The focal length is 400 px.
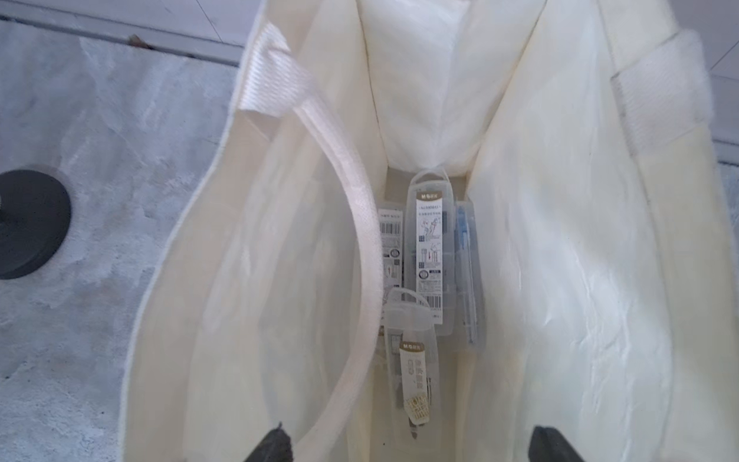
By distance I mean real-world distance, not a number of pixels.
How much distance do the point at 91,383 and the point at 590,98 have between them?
1.643 feet

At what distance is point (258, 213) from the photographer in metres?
0.182

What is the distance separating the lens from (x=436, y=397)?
13.89 inches

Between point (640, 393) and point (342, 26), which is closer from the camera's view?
point (640, 393)

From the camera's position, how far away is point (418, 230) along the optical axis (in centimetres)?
35.3

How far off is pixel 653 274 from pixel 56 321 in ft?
1.779

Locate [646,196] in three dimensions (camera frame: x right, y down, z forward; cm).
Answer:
(10.9, -1.2, 14.5)

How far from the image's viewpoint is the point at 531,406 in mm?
223

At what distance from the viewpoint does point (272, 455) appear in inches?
3.32

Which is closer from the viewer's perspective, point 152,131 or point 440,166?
point 440,166

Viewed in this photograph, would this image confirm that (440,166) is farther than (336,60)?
Yes

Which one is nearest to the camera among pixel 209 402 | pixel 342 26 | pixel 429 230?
pixel 209 402

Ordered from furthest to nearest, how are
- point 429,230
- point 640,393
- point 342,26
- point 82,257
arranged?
point 82,257 > point 429,230 > point 342,26 > point 640,393

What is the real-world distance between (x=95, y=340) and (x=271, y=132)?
15.55 inches

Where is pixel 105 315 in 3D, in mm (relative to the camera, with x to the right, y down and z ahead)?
(-272, 81, 452)

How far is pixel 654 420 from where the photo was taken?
0.138 m

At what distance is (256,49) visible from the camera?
0.152 metres

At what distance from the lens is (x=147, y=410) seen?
0.146 meters

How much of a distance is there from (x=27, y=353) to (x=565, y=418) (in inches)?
20.45

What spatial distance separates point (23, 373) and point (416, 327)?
0.410 meters

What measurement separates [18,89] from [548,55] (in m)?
0.640

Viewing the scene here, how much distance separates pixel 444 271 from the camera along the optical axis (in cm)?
33.7

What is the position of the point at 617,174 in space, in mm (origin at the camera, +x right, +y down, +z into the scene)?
(106, -22, 158)
